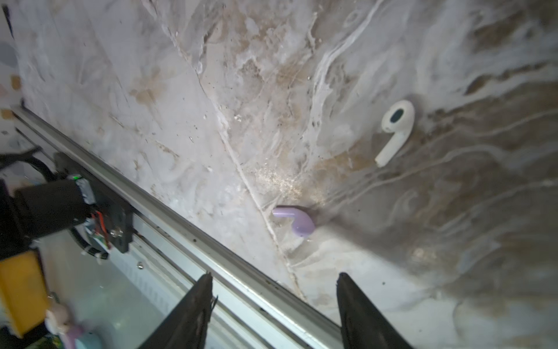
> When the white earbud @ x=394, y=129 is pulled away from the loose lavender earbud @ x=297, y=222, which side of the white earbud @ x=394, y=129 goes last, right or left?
left
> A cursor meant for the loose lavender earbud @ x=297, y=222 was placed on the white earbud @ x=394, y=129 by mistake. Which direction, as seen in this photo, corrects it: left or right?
left
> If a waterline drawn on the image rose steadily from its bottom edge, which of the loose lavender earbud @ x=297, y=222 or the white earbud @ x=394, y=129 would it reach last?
the white earbud
